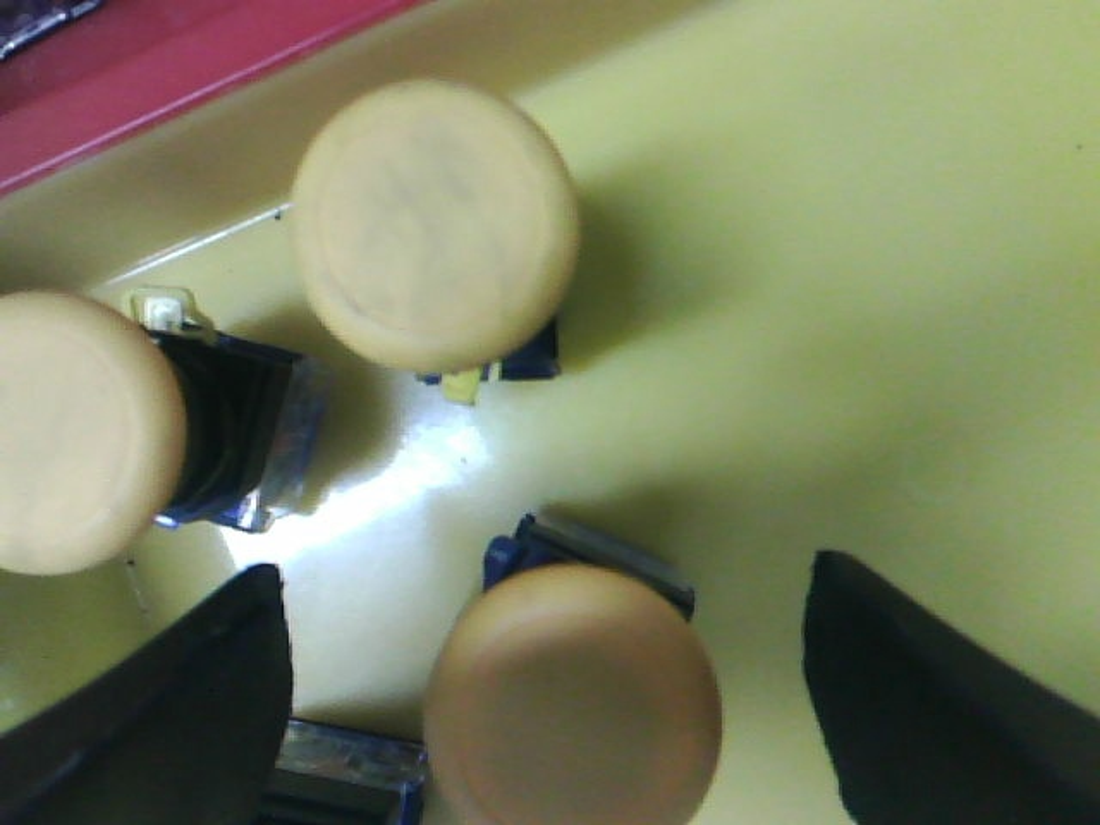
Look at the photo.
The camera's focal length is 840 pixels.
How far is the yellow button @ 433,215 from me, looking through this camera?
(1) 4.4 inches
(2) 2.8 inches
(1)
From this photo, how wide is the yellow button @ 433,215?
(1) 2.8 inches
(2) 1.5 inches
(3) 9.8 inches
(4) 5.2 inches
(2)
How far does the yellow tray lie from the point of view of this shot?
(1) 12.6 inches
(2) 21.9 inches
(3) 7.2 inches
(3)
